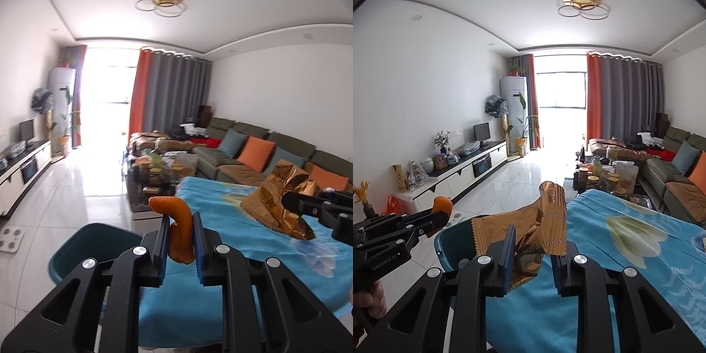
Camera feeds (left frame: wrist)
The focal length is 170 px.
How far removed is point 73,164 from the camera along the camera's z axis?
2.411 m

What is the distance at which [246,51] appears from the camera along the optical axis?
2.332 meters

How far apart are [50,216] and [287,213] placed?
170.9cm

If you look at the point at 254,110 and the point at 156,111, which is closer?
the point at 254,110

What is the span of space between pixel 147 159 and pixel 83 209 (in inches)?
31.95

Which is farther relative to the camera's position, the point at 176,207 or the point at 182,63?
the point at 182,63

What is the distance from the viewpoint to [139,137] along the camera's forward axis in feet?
8.964

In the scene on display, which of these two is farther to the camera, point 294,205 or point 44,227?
point 44,227

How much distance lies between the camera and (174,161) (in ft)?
4.288

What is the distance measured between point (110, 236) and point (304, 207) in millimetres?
401

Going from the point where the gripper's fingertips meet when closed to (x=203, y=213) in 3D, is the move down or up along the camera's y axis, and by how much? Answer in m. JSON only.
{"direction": "down", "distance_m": 0.054}

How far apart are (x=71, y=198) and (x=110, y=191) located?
473 millimetres

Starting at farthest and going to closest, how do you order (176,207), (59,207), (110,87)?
(110,87), (59,207), (176,207)

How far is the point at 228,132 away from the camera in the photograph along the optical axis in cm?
247.9

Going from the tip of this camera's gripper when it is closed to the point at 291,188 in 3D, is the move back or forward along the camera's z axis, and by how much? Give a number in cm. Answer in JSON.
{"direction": "forward", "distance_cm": 2.7}

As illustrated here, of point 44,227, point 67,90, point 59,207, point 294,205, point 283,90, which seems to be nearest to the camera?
point 294,205

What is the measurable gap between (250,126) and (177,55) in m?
2.492

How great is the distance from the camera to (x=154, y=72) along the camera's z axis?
3.177 metres

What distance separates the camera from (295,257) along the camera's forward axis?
25.4 centimetres

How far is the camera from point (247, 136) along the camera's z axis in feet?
7.156

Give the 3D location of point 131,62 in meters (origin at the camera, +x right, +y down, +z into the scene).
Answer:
(-1.037, -2.582, 3.064)

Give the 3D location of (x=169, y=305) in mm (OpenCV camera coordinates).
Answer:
(-10, 168, 170)

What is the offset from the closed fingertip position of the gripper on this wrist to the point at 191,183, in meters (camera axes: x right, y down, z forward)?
(0.044, -0.012, 0.401)

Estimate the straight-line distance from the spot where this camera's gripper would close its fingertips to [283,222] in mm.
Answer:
115

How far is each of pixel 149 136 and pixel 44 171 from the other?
1865 mm

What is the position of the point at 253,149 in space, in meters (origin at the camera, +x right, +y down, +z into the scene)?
(0.995, -0.356, 1.974)

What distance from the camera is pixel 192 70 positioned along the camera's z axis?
3412 millimetres
